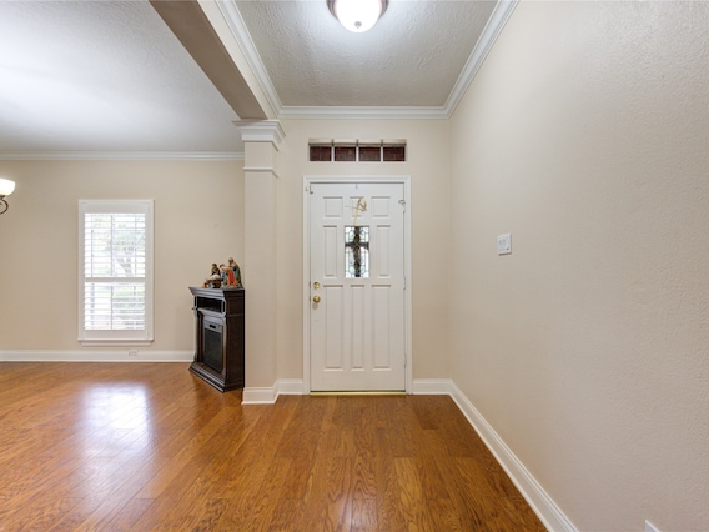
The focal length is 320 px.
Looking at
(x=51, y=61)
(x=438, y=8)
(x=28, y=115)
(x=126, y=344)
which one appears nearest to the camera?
(x=438, y=8)

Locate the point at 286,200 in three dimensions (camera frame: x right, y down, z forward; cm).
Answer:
(-66, -64, 307)

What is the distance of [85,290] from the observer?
4237mm

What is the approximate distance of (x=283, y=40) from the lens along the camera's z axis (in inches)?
85.6

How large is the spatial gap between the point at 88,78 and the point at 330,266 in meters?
2.52

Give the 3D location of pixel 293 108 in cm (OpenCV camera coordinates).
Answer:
(-58, -151, 303)

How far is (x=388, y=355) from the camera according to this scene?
3066mm

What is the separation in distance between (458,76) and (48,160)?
206 inches

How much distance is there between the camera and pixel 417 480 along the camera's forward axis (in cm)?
180

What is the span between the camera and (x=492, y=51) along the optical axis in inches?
82.0

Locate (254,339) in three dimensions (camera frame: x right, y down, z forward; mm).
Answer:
(-903, 656, 2853)

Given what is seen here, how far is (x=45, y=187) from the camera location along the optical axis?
4272 millimetres

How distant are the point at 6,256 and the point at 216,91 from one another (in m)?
3.98

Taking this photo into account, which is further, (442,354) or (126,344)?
(126,344)

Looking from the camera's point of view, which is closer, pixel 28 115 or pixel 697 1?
pixel 697 1

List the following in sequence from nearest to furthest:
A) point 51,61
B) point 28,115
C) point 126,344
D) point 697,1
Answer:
1. point 697,1
2. point 51,61
3. point 28,115
4. point 126,344

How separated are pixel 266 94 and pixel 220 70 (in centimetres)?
63

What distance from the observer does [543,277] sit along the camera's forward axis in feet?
4.96

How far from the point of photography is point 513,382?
180cm

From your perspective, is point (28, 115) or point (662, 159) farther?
point (28, 115)

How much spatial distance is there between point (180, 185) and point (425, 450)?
4228 millimetres

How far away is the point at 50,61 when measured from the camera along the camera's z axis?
2401mm

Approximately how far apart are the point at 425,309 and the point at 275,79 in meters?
2.42
